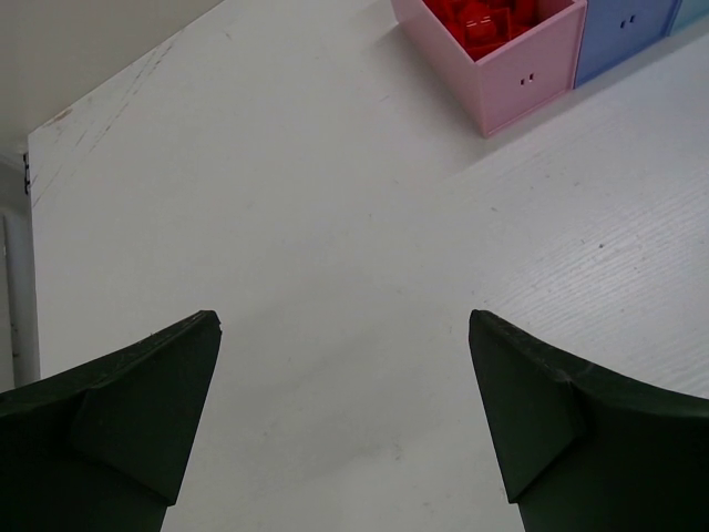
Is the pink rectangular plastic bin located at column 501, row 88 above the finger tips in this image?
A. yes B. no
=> A.
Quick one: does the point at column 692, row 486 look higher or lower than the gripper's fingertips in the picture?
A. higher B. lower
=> B.
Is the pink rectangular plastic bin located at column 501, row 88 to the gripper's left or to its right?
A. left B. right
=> B.
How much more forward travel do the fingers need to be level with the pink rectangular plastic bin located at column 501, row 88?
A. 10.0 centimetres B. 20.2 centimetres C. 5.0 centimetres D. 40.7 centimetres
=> B.
